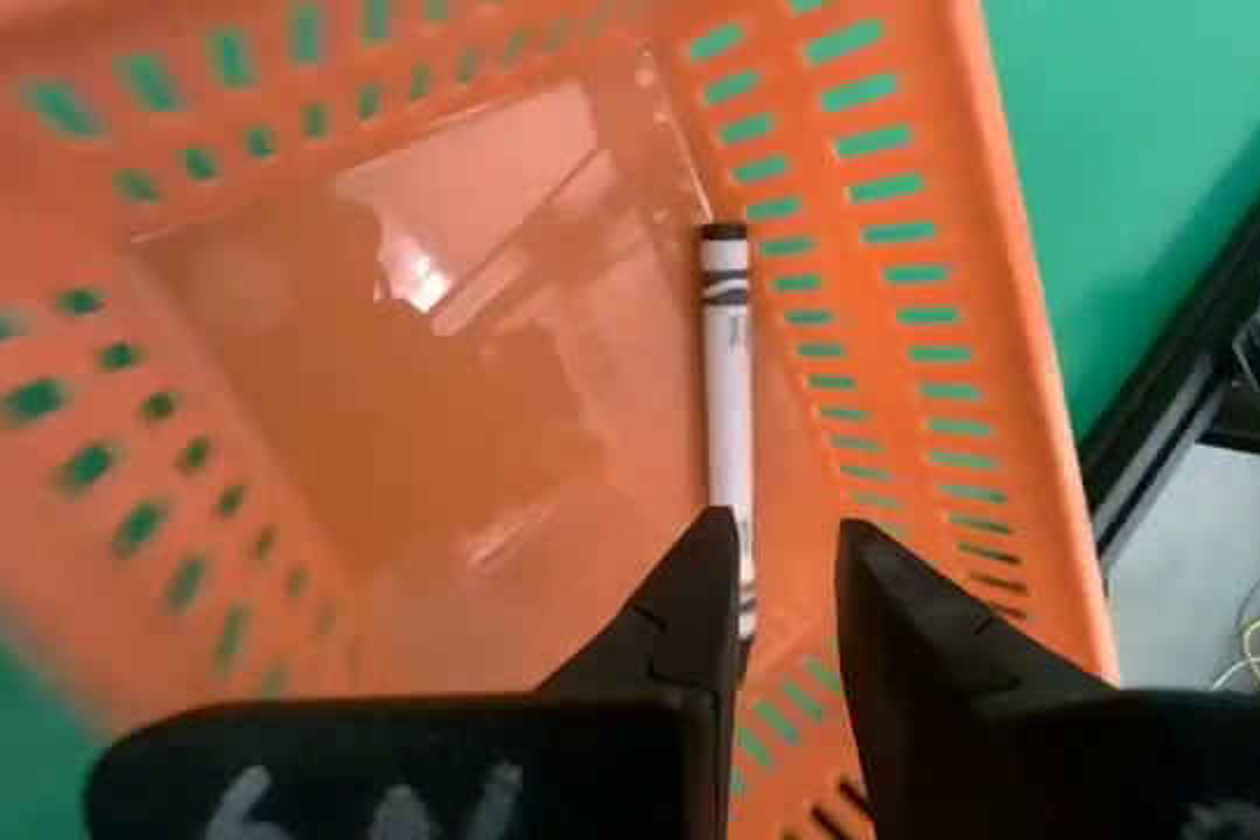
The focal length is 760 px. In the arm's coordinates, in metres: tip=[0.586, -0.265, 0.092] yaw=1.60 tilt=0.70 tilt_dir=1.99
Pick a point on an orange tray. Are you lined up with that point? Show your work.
Orange tray: at (332, 432)
Where the gripper would land if it went straight down: (618, 497)
Offset right in the picture ≈ -0.048 m
Offset up in the picture ≈ 0.015 m
Picture right, in the arm's axes = (cos(yaw), sin(yaw)) = (cos(1.60), sin(1.60)) = (-0.029, 1.000)
Picture up, in the arm's axes = (-sin(yaw), cos(yaw)) = (-1.000, -0.029)
Move = offset right × picture right + offset up × picture up = -0.048 × (-0.029, 1.000) + 0.015 × (-1.000, -0.029) = (-0.014, -0.048) m
New position = tip + move = (0.586, -0.265) + (-0.014, -0.048) = (0.572, -0.313) m
Length of the move = √((-0.014)² + (-0.048)²) = 0.050 m
Lined up (within 0.02 m)? 0.050 ≥ 0.02, so no
